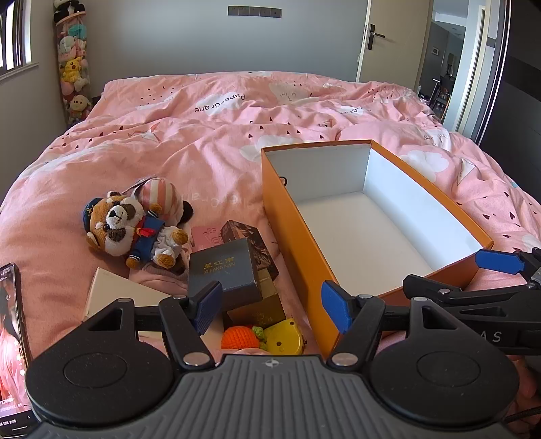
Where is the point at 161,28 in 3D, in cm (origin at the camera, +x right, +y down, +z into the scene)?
(-84.3, -152.2, 134.1)

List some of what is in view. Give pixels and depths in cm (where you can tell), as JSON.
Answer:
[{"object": "plush raccoon", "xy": [128, 226], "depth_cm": 23.5}, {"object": "orange crochet toy", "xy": [240, 336], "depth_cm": 23.4}, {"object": "brown box", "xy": [247, 244], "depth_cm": 28.0}, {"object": "door", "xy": [388, 36], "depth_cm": 158.5}, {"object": "phone", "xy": [12, 343]}, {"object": "flat white card", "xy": [115, 290], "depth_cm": 20.5}]

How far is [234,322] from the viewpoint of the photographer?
260 millimetres

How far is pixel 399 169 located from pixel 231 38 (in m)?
1.889

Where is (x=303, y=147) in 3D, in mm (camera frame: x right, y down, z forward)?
(52, -135, 408)

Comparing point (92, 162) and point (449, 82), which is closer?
point (92, 162)

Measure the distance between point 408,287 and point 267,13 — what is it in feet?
7.129

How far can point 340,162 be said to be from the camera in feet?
1.453

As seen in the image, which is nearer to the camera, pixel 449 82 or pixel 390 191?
pixel 390 191

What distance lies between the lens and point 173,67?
5.222 ft

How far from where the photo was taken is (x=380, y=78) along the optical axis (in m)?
1.868

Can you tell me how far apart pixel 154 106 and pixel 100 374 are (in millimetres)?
863

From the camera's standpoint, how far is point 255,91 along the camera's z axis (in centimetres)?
78.9

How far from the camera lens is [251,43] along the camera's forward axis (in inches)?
63.36

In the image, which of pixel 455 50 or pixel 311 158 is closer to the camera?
pixel 311 158

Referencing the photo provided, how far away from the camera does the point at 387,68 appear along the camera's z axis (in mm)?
1805

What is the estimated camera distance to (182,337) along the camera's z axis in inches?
2.79

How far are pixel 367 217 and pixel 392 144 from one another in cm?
22.0
